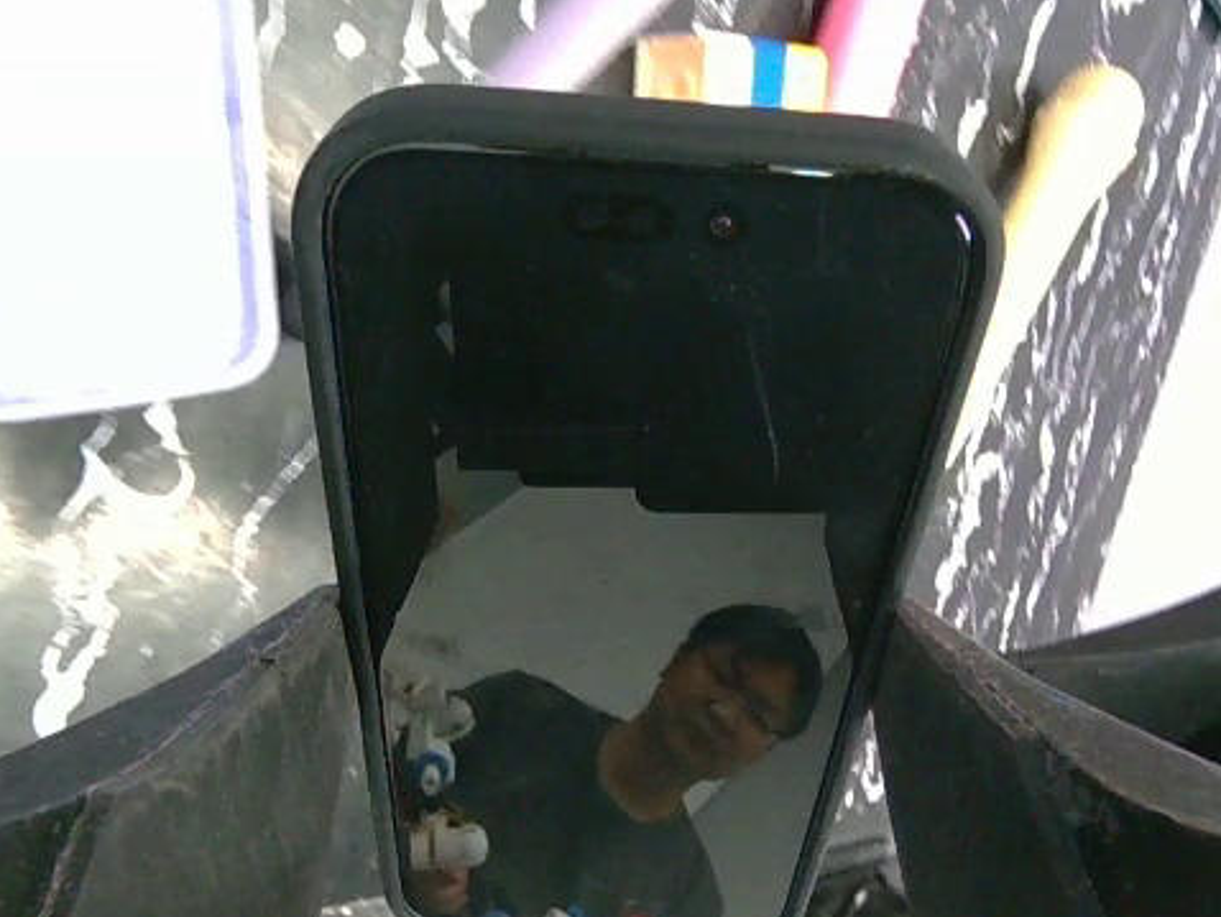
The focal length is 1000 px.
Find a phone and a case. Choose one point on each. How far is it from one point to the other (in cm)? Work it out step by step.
Phone: pixel (639, 351), depth ≈ 11.3 cm
Case: pixel (560, 126), depth ≈ 10.0 cm
Difference across the image ≈ 2.2 cm
Depth difference = 11.3 − 10.0 = 1.3 cm
Total distance = √(difference across the image² + depth difference²) = √(2.2² + 1.3²) = 2.6 cm
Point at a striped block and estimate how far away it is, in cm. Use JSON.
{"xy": [726, 70], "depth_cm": 30.6}
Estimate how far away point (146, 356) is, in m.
0.237
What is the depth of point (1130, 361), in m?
0.696
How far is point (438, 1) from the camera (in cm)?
26.8
